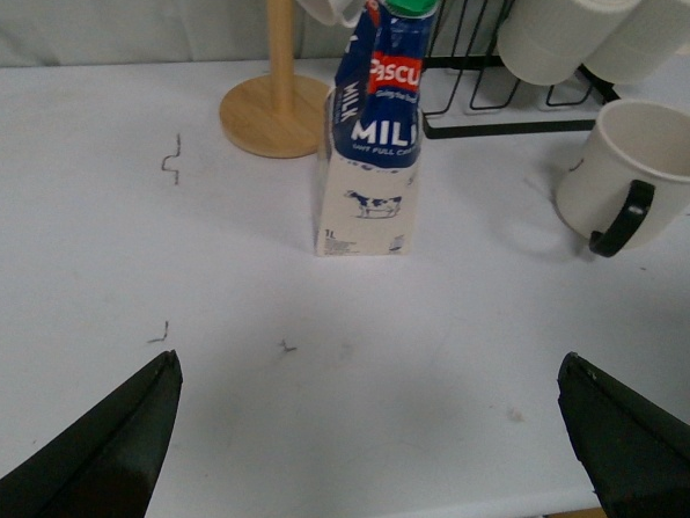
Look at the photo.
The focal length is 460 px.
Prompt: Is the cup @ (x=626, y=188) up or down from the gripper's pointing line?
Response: It's down in the gripper's frame.

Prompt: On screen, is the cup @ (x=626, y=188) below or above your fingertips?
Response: The cup @ (x=626, y=188) appears above the fingertips in the 2D image.

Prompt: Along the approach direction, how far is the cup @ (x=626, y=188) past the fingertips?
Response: Close to 23.3 cm.

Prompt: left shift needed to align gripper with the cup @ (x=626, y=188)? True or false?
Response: false

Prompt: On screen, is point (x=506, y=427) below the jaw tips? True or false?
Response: True.

